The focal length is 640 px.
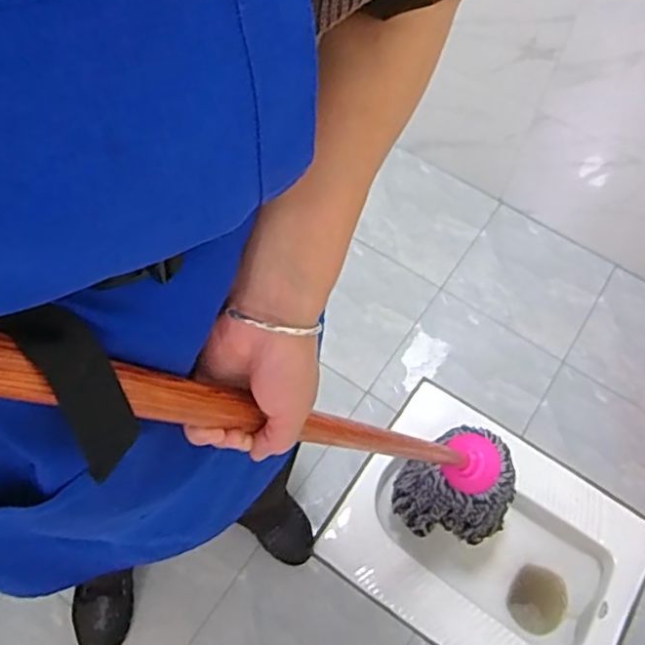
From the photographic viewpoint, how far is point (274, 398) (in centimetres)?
36.2

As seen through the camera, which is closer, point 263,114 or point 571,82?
point 263,114

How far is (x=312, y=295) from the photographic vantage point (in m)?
0.34

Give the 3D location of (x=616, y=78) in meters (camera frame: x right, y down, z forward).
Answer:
(0.535, -0.444, 1.141)

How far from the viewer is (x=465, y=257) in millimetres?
1369

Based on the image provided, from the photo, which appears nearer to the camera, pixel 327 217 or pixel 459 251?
pixel 327 217

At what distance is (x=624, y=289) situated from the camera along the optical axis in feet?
4.42

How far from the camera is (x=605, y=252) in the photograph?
4.487 ft

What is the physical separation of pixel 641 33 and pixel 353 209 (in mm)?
976

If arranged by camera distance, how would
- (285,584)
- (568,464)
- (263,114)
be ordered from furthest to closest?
1. (568,464)
2. (285,584)
3. (263,114)

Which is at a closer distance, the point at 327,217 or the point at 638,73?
the point at 327,217

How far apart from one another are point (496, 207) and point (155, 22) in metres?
1.39

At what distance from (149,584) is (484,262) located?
2.903 ft

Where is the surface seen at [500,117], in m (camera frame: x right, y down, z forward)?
(0.353, -0.407, 1.254)

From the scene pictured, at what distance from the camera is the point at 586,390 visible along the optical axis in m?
1.25

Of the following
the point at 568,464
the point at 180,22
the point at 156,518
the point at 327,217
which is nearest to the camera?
the point at 180,22

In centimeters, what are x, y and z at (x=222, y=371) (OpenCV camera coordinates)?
(-5.6, 2.8, 36.7)

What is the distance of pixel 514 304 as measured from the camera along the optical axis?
131.6 centimetres

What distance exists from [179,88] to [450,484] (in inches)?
33.09

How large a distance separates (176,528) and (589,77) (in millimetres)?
1067

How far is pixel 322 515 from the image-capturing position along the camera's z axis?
3.641 ft

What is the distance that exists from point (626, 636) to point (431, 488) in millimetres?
412

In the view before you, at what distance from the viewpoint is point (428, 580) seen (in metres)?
1.08
